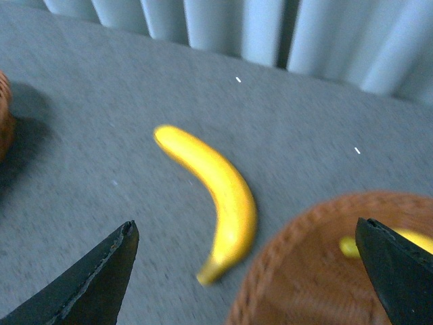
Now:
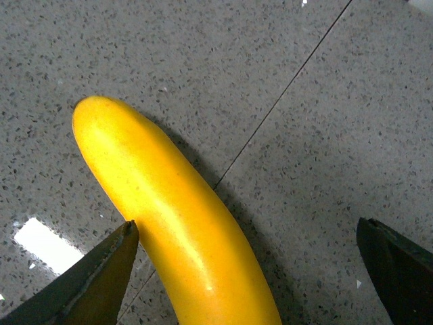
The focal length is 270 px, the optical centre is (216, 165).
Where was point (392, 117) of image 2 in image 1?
[286, 116]
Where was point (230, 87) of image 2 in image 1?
[212, 119]
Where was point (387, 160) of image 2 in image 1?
[287, 132]
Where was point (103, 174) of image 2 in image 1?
[171, 147]
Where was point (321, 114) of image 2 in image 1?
[254, 121]
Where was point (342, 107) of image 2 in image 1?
[263, 116]
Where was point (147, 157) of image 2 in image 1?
[186, 138]
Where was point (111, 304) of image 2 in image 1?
on the gripper
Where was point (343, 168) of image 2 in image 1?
[268, 138]
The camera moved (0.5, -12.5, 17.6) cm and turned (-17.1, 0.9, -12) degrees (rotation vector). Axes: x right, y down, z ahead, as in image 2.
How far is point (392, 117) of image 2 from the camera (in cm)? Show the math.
Match in image 1: (286, 116)
Lens distortion: small
With the camera's turn undone = (286, 116) rotated by (17.1, -0.9, 12) degrees = (306, 44)
Disparity in x = 306 − 392 = -86 px
Pixels from centre = 306 − 216 = 90 px
Depth = (focal length × move right − pixels from centre × move ahead) ÷ disparity = (270 × 0.5 − 90 × 17.6) ÷ (-86) = (135 − 1584) ÷ (-86) = -1449 ÷ (-86) = 16.8 cm
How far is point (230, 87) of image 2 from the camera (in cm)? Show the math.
Match in image 1: (212, 119)
Lens distortion: small
With the camera's turn undone = (212, 119) rotated by (17.1, -0.9, 12) degrees = (227, 29)
Disparity in y = 29 − 87 = -58 px
Pixels from centre = 29 − 165 = -136 px
Depth = (focal length × move down − pixels from centre × move ahead) ÷ disparity = (270 × (-12.5) − (-136) × 17.6) ÷ (-58) = (-3375 − (-2393.6)) ÷ (-58) = -981.4 ÷ (-58) = 16.9 cm
